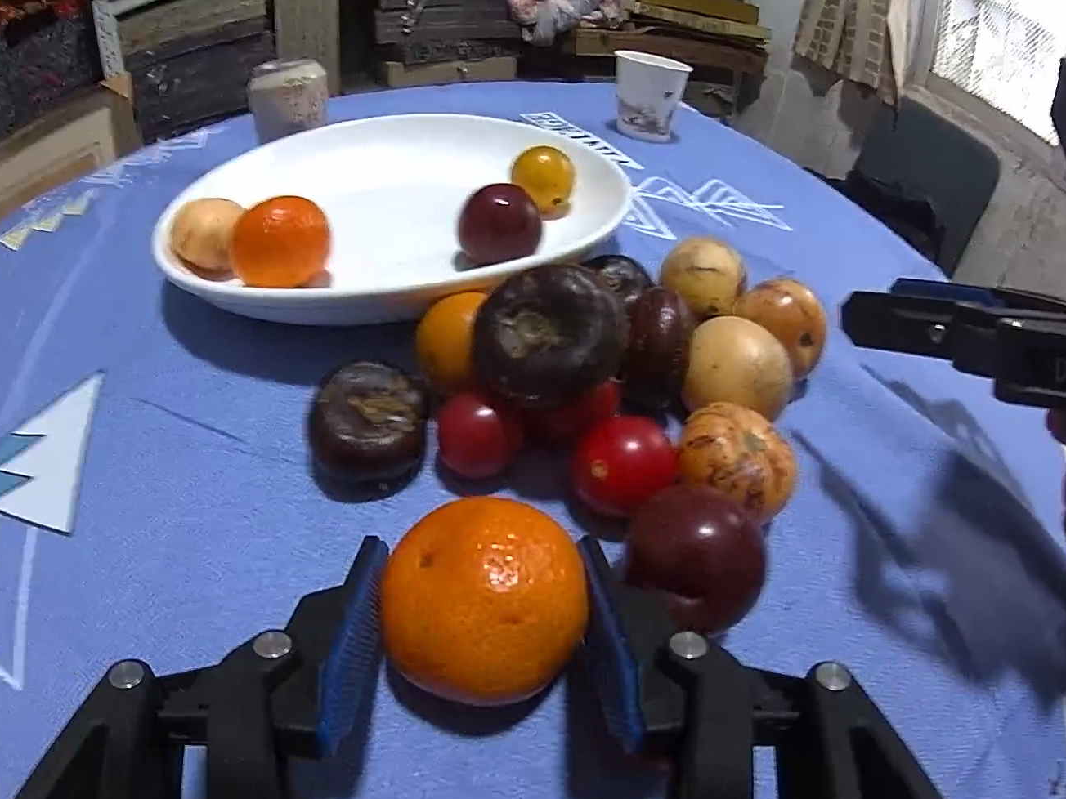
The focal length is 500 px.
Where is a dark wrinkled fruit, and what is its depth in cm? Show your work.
Position in the image: (551, 332)
Edge pixels: (473, 340), (628, 333)
Apparent size = √((628 - 473)² + (340 - 333)²) = 155 px
True size ≈ 4.1 cm
Depth = focal length × true size / apparent size = 500 × 4.1 / 155 = 13.2 cm
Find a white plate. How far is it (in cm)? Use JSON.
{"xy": [392, 185], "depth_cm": 29.9}
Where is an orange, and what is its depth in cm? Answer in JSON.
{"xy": [483, 590], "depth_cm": 9.3}
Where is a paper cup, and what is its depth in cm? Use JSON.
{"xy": [651, 85], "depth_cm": 35.9}
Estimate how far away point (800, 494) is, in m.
0.15
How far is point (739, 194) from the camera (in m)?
0.33
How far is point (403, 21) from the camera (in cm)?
96.9
